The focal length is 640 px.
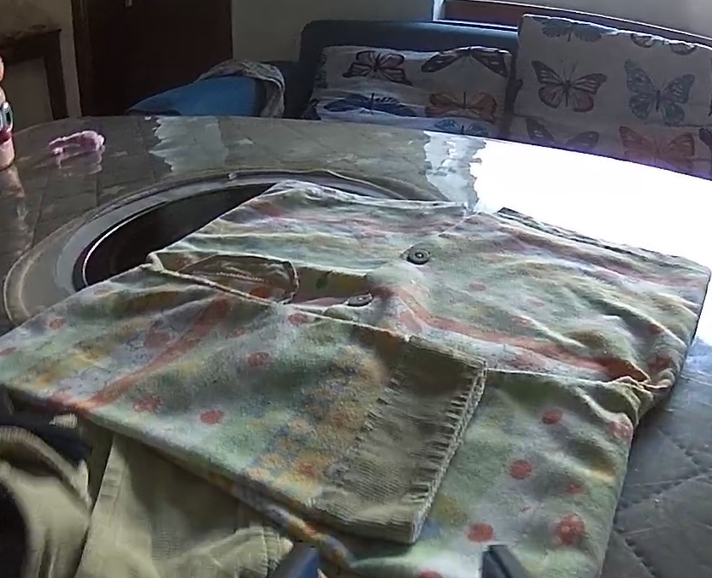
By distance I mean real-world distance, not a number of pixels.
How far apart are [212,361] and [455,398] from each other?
100 mm

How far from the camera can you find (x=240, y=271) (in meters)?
0.375

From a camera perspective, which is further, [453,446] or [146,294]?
[146,294]

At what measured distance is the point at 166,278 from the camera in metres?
0.343

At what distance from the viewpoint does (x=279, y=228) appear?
1.482ft

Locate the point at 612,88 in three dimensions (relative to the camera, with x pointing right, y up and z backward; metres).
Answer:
(0.709, 0.599, -1.654)

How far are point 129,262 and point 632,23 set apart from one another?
90.64 inches

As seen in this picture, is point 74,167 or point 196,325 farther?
point 74,167

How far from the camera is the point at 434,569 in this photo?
17.4 cm

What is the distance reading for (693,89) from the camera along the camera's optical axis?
1572mm

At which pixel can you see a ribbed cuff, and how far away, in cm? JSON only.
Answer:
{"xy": [423, 446], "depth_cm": 22.2}

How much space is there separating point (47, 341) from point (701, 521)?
0.303 m

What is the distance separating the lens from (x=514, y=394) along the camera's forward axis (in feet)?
0.817

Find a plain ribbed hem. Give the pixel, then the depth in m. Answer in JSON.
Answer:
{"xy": [44, 487], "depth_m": 0.170}

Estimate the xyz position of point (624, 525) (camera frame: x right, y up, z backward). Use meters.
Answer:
(0.097, -0.083, -0.202)

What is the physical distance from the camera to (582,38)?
1.670 meters

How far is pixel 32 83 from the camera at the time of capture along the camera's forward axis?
8.845ft

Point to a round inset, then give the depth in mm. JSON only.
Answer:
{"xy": [115, 249], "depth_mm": 440}
